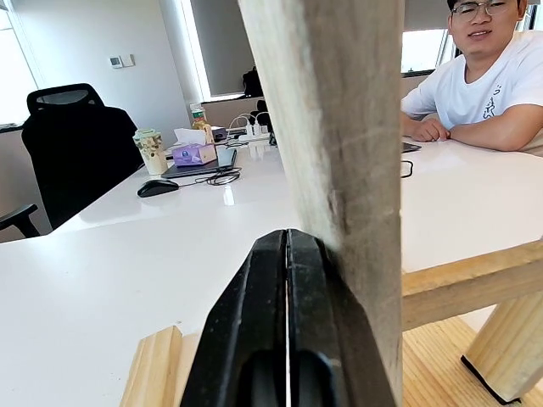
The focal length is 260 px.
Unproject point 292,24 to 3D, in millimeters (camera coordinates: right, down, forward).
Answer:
(3, -43, 56)

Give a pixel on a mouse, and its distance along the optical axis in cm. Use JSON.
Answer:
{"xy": [158, 186], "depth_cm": 68.6}

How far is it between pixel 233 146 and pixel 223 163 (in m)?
0.363

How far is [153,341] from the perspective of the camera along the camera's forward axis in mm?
239

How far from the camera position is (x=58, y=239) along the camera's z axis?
49.6 cm

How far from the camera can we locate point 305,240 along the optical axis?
0.080 m

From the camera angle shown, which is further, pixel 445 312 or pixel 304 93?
pixel 445 312

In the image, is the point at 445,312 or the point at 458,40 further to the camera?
the point at 458,40

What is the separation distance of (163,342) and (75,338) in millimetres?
117

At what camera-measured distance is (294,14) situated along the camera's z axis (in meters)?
0.055

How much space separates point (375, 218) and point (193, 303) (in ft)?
0.915

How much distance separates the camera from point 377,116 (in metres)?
0.066

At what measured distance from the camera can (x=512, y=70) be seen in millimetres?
710

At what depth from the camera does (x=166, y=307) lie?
0.300 m

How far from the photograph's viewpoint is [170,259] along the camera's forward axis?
1.275 ft

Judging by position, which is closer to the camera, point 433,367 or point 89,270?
point 433,367

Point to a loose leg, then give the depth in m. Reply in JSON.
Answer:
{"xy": [153, 373], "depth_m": 0.209}

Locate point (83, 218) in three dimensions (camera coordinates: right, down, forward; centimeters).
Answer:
(-44.5, -0.6, 58.3)

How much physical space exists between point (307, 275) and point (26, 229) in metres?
1.286
